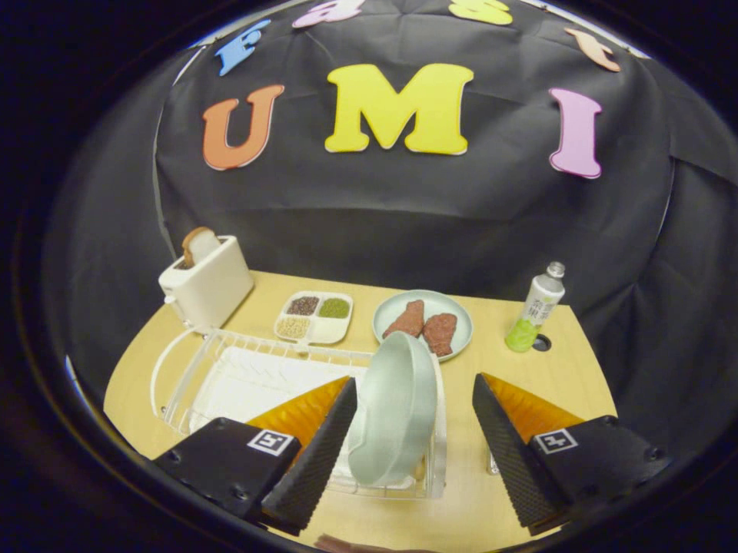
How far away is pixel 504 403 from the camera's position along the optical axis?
0.092m

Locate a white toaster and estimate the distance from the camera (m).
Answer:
(210, 288), 0.441 m

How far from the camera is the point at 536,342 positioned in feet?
1.360

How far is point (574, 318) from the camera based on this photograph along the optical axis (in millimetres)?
462

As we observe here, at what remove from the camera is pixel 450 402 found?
1.083ft

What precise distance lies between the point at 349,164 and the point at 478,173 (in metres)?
0.315

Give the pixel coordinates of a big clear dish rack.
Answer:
[225, 376]

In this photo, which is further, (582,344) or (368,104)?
(368,104)

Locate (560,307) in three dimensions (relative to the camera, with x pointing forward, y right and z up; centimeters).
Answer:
(51.0, 50.1, -9.4)

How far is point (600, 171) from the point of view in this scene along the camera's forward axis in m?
0.372

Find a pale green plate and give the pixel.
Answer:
[394, 407]

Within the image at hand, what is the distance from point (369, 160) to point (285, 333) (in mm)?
484

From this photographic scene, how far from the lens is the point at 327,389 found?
126 mm

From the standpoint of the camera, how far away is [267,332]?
484 mm

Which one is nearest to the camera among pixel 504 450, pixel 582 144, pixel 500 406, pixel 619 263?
pixel 504 450

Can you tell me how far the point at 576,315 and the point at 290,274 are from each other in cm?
99.2

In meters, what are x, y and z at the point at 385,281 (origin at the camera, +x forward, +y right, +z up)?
(0.725, 0.048, -0.017)

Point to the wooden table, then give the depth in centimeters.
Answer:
[533,369], 36.1 centimeters

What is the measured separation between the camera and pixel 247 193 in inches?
25.33

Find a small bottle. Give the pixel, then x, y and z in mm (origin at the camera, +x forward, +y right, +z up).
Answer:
[536,319], at (350, 286, -85)

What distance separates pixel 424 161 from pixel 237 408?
2.282 ft

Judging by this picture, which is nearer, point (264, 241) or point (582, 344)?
point (582, 344)
